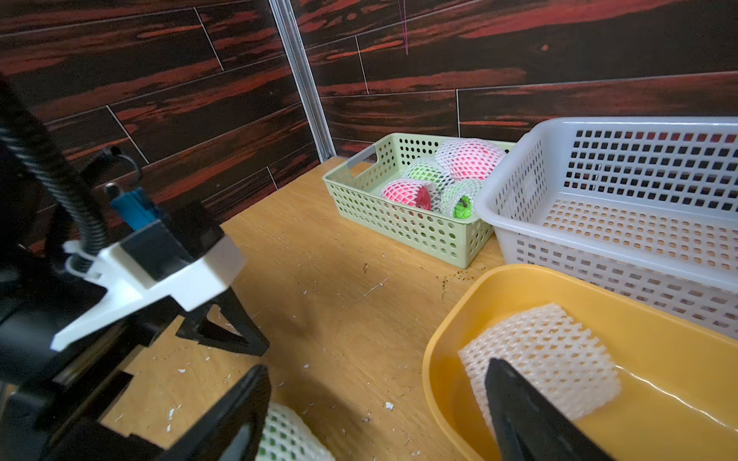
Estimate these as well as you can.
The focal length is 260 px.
The yellow tray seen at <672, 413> appears at a camera distance of 0.192 m.
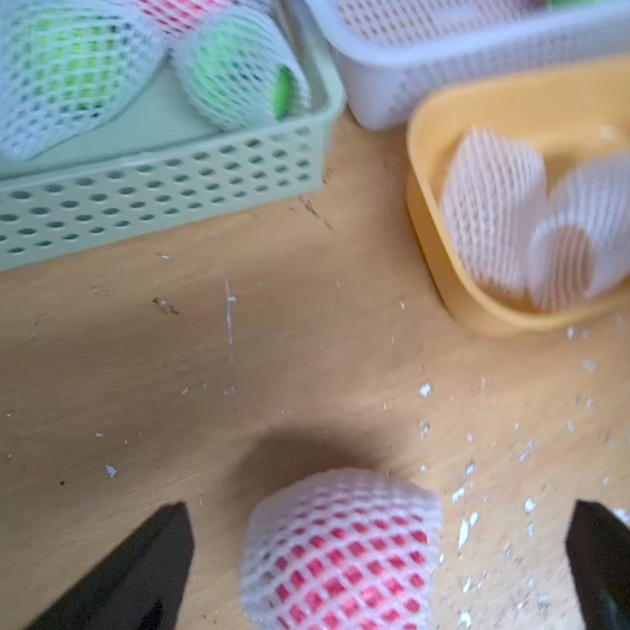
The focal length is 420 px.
The white basket seen at <428, 15> appears at a camera distance of 0.382 m.
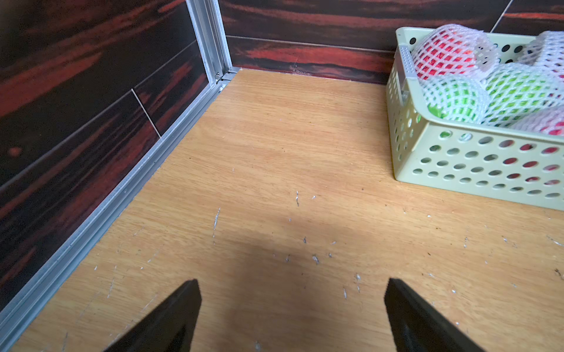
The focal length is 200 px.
The white basket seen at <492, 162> appears at a camera distance of 0.176 m.
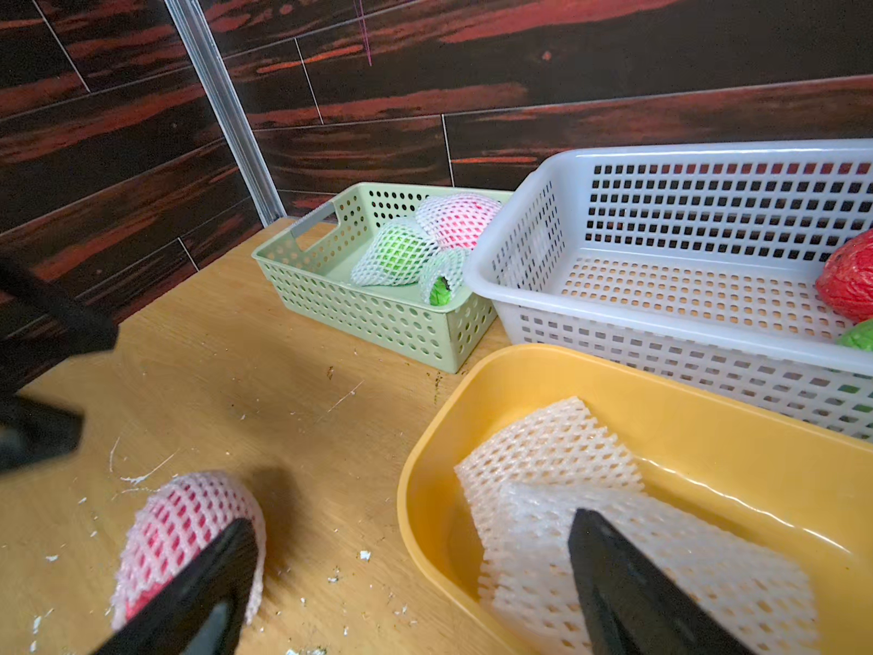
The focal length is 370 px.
The green basket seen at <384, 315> appears at a camera distance of 0.359 m.
